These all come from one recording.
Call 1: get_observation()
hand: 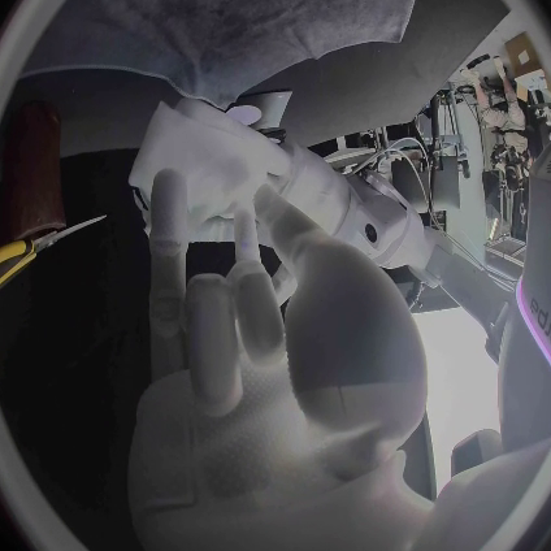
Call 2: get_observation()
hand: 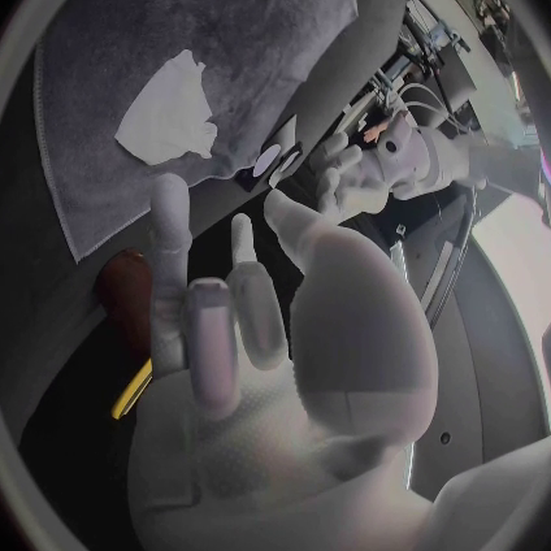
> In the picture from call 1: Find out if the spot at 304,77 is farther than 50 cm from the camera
No
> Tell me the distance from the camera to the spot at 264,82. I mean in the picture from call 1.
Maybe 21.1 cm.
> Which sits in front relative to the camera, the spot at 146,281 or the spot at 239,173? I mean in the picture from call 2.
The spot at 146,281 is closest.
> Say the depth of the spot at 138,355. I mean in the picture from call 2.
Around 16.7 cm.
